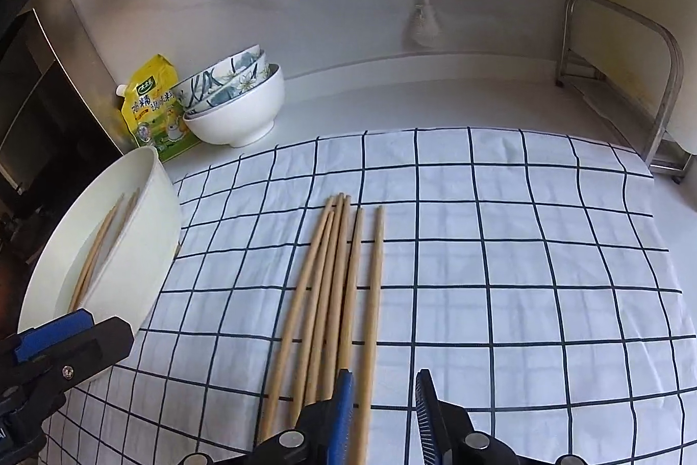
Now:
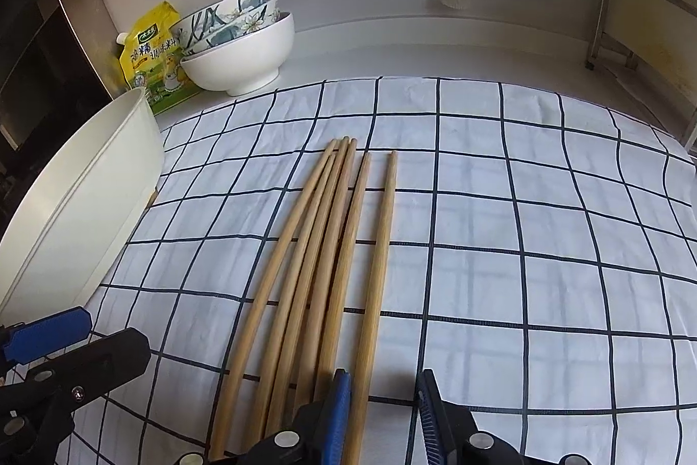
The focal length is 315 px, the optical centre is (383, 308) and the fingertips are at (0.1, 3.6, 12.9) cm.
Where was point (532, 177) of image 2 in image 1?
[498, 215]
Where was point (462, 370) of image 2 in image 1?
[443, 381]
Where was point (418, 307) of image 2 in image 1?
[407, 336]
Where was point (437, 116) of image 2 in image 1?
[416, 167]
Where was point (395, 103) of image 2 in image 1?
[380, 158]
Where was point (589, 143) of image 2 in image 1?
[551, 175]
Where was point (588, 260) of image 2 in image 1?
[545, 284]
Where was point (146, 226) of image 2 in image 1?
[175, 276]
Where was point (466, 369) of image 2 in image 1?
[445, 380]
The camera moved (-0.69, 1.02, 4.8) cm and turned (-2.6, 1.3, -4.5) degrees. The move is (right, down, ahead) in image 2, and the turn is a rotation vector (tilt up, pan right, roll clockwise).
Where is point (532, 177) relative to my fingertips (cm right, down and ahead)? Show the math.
Match in image 1: (498, 215)
Lens distortion: too large to triangulate
Depth by eye ≈ 17.1 cm
Right of the camera ≈ 9.4 cm
Down from the camera ≈ -8.3 cm
From the fingertips = (right, down, depth) - fingertips = (9.4, -8.3, 17.1) - (0.1, 3.6, 12.9) = (9.3, -11.9, 4.2) cm
Between the fingers? no
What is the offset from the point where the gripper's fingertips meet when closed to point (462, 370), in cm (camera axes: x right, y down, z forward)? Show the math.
Match in image 1: (443, 381)
Lens distortion: small
With the camera's turn undone = (443, 381) rotated by (2.6, -1.3, 4.5) degrees = (430, 370)
Parallax in x = 430 - 462 = -32 px
Pixels from centre = 430 - 383 = 47 px
Depth = (focal length * move right - pixels from centre * move ahead) / parallax = (315 * (-0.69) - 47 * 4.8) / (-32) = (-217.35 - 225.6) / (-32) = -442.95 / (-32) = 13.8 cm
Right of the camera ≈ 3.6 cm
Down from the camera ≈ 2.8 cm
From the fingertips = (right, down, depth) - fingertips = (3.6, 2.8, 13.8) - (0.1, 3.6, 12.9) = (3.5, -0.8, 0.9) cm
Between the fingers? maybe
